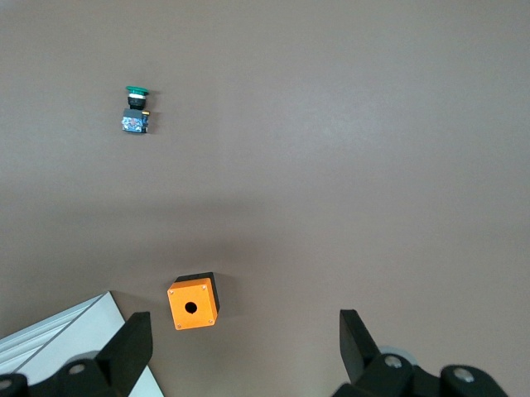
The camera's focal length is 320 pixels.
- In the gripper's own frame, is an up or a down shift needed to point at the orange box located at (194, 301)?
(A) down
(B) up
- A
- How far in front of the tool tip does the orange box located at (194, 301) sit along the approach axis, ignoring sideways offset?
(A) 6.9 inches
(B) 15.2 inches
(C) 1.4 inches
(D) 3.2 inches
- B
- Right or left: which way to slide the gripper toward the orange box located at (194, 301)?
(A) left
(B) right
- A
